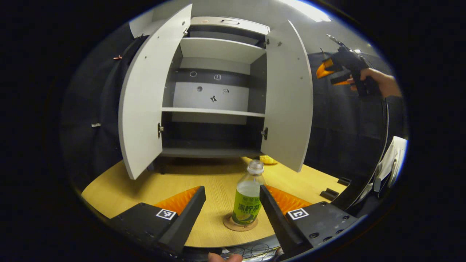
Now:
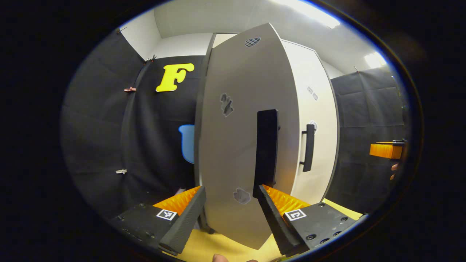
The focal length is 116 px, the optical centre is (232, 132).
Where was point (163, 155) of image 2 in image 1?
hidden
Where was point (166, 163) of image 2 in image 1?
hidden
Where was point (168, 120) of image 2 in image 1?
hidden
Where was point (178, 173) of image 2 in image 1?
hidden
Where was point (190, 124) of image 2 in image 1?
hidden
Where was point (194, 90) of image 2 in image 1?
hidden
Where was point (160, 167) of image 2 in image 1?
hidden
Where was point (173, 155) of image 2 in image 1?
hidden
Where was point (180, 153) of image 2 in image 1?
hidden
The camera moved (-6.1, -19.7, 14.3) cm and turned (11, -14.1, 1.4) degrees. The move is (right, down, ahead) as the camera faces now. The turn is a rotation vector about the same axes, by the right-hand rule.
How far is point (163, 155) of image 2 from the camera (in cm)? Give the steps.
Same point in image 1: hidden, so can't triangulate
Estimated depth ≈ 74.7 cm
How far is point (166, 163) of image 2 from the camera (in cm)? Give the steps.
Same point in image 1: hidden, so can't triangulate
Estimated depth ≈ 74.8 cm
